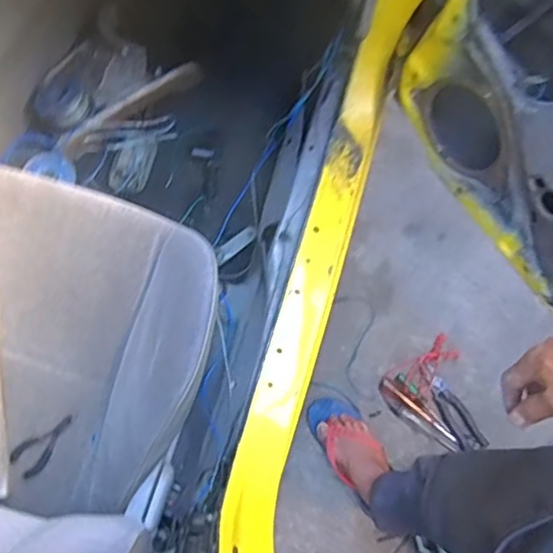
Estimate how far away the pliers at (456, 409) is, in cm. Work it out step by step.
Edge pixels: (434, 378), (482, 449)
Actual size parallel to the image plane ≈ 17.8 cm
Apparent size = √((482 − 434)² + (449 − 378)²) = 86 px
Focal length ≈ 610 px
Depth = focal length × actual size ÷ apparent size = 610 × 17.8 ÷ 86 = 126.3 cm
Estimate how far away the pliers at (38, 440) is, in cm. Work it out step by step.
Edge pixels: (12, 465), (73, 415)
Actual size parallel to the image plane ≈ 11.2 cm
Apparent size = √((73 − 12)² + (465 − 415)²) = 79 px
Depth = focal length × actual size ÷ apparent size = 610 × 11.2 ÷ 79 = 86.5 cm
